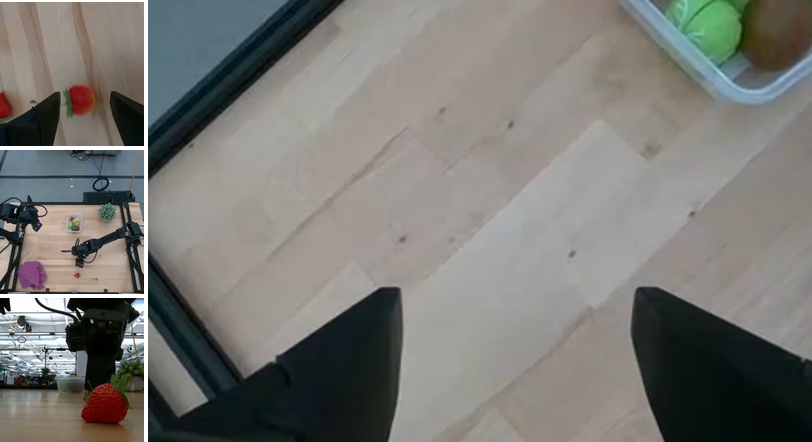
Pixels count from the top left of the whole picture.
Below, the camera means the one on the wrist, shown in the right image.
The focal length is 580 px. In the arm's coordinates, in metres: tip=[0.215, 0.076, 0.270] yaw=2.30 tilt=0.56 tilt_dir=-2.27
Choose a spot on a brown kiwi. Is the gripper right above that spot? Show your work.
Brown kiwi: pixel (788, 13)
Going straight down, the gripper lands at: (527, 334)
Error right in the image ≈ 0.166 m
Error up in the image ≈ 0.191 m
Image right, in the arm's axes = (cos(yaw), sin(yaw)) = (cos(2.30), sin(2.30)) = (-0.666, 0.746)
Image up, in the arm's axes = (-sin(yaw), cos(yaw)) = (-0.746, -0.666)
Move = error right · image right + error up · image up = 0.166 · (-0.666, 0.746) + 0.191 · (-0.746, -0.666) = (-0.253, -0.003) m
Target = tip + move = (0.215, 0.076) + (-0.253, -0.003) = (-0.038, 0.073) m
Length of the move = √((-0.253)² + (-0.003)²) = 0.253 m
Lined up (within 0.02 m)? 0.253 ≥ 0.02, so no
